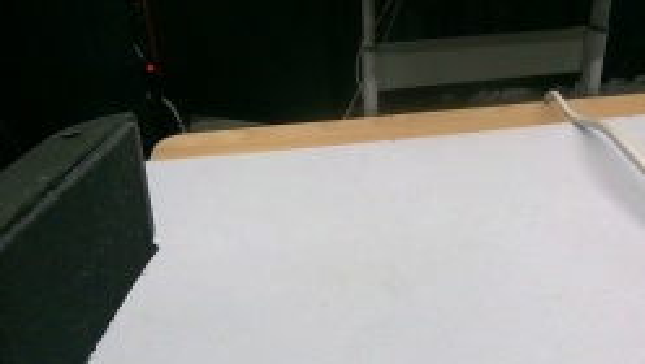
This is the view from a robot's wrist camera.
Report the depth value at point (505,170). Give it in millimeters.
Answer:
About 400 mm from the camera.
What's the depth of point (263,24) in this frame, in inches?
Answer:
About 80.7 in from the camera.
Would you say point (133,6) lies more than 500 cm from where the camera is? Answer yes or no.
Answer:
No
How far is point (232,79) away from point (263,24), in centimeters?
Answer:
About 24.3 cm, straight-line.
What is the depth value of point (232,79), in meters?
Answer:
Depth: 2.150 m.
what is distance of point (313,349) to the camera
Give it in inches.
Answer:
The depth is 10.2 in.
